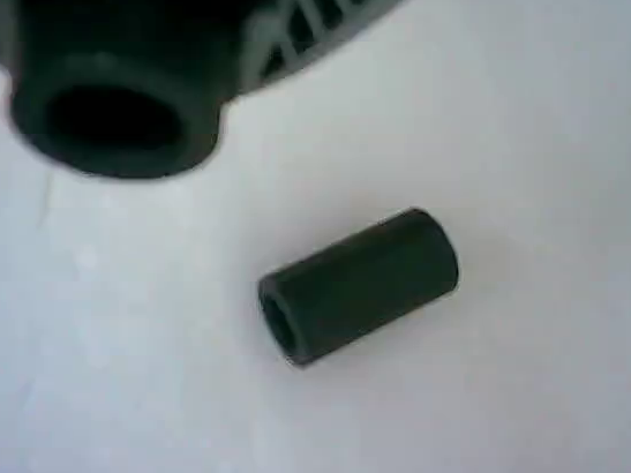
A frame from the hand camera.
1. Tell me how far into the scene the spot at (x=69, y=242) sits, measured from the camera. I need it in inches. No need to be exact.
10 inches, roughly.
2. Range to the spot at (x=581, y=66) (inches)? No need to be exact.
Close to 8 inches.
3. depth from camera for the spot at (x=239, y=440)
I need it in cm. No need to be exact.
25 centimetres or so.
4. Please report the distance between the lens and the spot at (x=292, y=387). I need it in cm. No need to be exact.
Estimated at 24 centimetres.
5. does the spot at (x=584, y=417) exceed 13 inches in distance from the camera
no
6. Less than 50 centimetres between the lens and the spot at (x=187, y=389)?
yes
